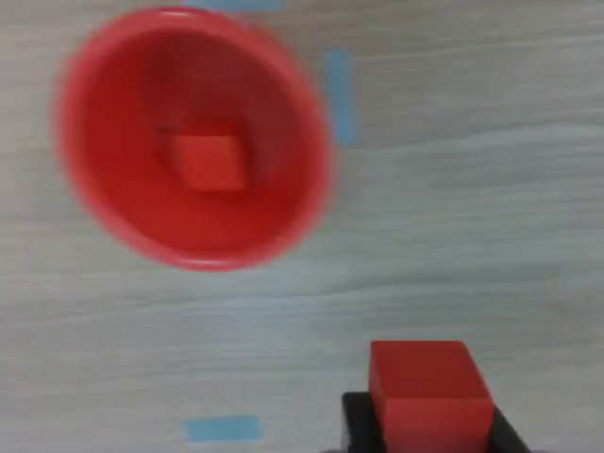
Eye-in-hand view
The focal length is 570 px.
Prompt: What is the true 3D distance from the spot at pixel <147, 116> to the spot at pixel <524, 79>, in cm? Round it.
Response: 17 cm

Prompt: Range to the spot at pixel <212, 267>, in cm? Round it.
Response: 22 cm

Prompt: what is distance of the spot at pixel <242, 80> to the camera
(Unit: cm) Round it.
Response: 25 cm

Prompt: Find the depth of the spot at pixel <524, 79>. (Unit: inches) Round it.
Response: 10 in

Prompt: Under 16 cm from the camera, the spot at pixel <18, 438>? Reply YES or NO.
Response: NO

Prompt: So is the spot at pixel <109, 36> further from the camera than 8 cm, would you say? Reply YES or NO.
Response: YES

